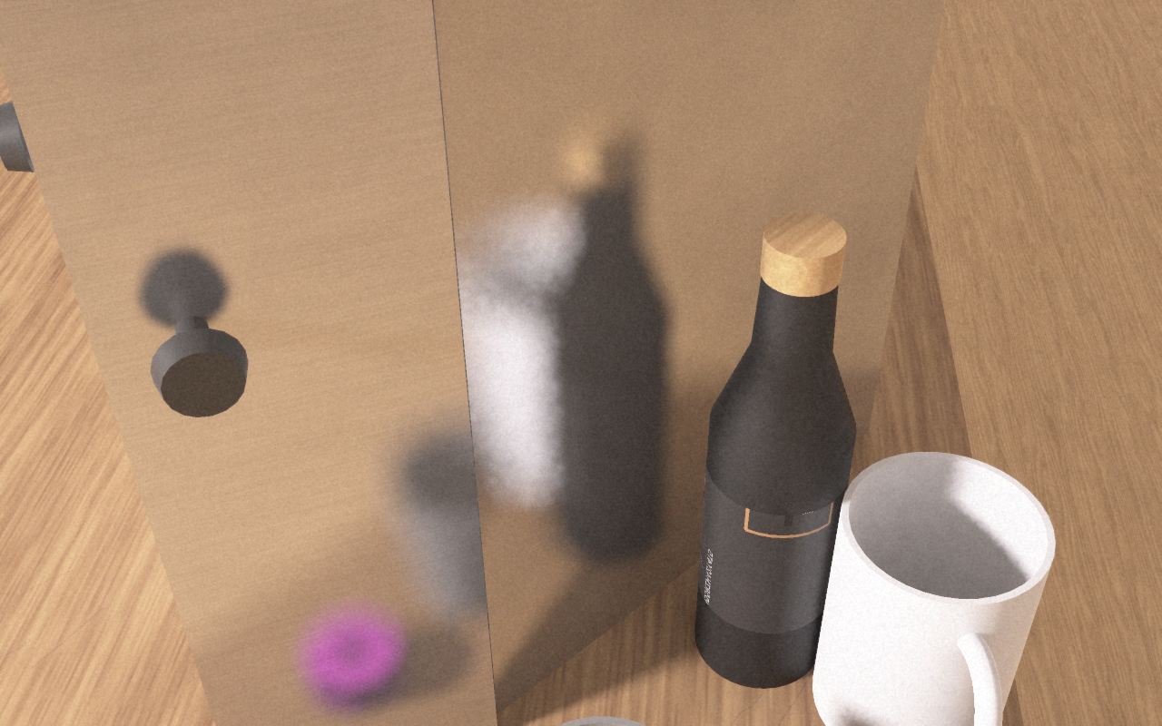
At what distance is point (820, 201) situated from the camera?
0.57m

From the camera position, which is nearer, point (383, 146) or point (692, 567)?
point (383, 146)

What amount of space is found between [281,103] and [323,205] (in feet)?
0.12

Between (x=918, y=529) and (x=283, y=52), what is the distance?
361 mm

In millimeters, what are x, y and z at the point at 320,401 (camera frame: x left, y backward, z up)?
(86, -428, -13)

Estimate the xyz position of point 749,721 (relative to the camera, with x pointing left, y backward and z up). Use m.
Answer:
(-0.076, -0.583, -0.161)

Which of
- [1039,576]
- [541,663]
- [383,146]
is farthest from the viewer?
[541,663]

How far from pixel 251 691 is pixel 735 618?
0.684ft

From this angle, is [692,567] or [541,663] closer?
[541,663]

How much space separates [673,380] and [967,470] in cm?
13.0

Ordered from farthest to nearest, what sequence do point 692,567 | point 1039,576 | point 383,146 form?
1. point 692,567
2. point 1039,576
3. point 383,146

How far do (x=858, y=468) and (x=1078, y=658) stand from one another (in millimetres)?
796

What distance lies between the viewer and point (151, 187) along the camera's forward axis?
1.187ft

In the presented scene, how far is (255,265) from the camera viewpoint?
388mm

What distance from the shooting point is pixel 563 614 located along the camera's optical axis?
1.923 ft

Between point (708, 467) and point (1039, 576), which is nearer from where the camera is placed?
point (1039, 576)

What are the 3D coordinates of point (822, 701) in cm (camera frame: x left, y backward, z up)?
(-10.8, -57.8, -15.2)

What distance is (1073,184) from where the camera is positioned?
2.08 metres

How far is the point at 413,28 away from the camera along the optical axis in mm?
360

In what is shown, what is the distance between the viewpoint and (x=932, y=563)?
59.0 cm

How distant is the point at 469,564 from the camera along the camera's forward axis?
502mm

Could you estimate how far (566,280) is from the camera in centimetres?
47.3

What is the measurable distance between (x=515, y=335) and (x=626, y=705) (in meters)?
0.21
